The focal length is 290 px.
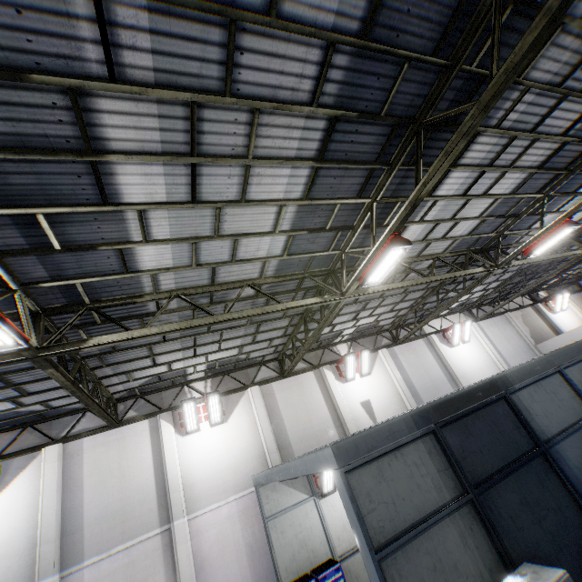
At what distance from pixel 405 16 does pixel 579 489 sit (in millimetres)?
8280

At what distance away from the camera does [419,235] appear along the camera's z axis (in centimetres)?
970

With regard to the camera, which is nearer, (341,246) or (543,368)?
(543,368)

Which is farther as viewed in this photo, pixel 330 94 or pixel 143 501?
pixel 143 501

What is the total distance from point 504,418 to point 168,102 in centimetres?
784

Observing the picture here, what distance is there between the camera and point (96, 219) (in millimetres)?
5141

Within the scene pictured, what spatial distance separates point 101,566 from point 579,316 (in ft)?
113

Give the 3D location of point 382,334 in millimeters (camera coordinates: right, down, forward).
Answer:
(5707, 2697, 18172)

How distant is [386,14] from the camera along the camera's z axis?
4.06 metres

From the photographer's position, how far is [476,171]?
25.7 ft

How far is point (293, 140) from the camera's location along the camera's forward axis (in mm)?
5184

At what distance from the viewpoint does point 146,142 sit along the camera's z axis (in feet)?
14.3

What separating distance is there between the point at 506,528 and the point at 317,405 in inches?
413

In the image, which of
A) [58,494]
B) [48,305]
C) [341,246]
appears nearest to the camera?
[48,305]

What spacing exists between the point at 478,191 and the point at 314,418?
1158 centimetres

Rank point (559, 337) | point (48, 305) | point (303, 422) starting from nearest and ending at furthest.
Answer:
point (48, 305) < point (303, 422) < point (559, 337)

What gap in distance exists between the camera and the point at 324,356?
16.2 m

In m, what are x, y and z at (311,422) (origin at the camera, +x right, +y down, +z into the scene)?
(0.98, 6.33, 14.01)

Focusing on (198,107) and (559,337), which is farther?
(559,337)

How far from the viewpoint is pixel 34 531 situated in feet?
31.8

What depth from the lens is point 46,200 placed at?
15.0 feet

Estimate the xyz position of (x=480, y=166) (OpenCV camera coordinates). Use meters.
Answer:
(4.97, -3.26, 7.63)

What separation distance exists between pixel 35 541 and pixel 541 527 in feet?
46.2
